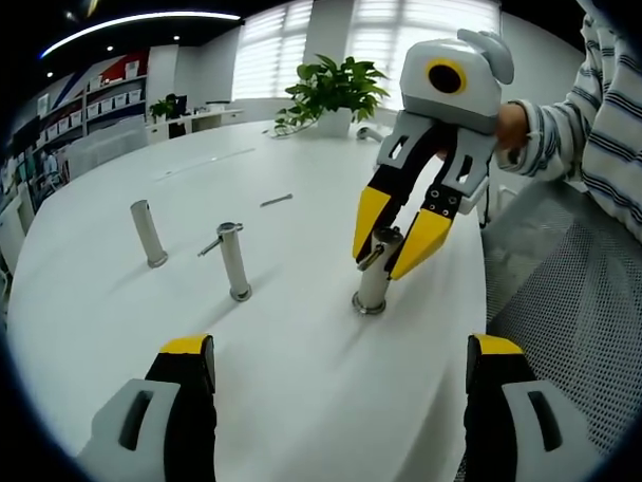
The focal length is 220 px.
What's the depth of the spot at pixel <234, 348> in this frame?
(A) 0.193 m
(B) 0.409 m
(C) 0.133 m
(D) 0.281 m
C
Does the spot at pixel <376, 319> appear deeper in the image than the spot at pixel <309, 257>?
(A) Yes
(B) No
B
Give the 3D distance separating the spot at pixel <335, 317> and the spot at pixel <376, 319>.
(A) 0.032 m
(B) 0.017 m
A
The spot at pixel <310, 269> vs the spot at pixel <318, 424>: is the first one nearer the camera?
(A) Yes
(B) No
B
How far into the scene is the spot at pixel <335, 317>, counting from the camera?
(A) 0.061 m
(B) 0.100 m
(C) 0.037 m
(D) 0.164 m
D
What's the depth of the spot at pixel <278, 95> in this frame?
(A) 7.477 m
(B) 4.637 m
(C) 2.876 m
C
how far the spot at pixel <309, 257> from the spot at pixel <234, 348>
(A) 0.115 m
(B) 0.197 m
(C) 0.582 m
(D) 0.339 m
A
